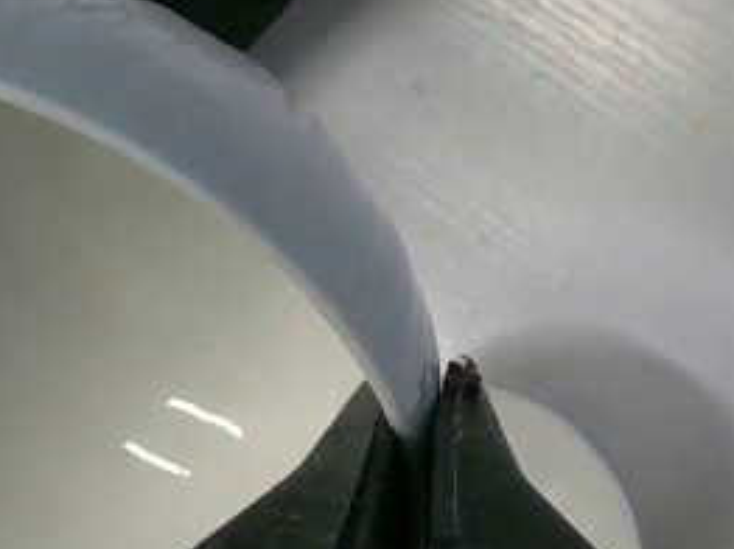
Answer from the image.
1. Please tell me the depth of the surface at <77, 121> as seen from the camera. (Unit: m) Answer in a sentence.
In this image, the depth of the surface at <77, 121> is roughly 0.105 m.
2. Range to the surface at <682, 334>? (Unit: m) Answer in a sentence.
Relative to the camera, the surface at <682, 334> sits at a depth of 0.397 m.
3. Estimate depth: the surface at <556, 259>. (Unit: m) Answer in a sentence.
The depth of the surface at <556, 259> is 0.413 m.
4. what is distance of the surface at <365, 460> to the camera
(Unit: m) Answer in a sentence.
The estimated depth of the surface at <365, 460> from the camera is 0.109 m.
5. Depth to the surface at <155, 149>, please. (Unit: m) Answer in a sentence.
By my estimate, the surface at <155, 149> is 0.107 m from the camera.
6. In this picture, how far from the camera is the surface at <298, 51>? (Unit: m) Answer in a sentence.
In this image, the depth of the surface at <298, 51> is roughly 0.445 m.
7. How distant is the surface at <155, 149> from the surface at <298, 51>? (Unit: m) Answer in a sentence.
Between the surface at <298, 51> and the surface at <155, 149>, the distance is 0.347 m.
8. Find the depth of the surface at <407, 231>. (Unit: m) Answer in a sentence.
Measured from the camera, the surface at <407, 231> is 0.434 m away.
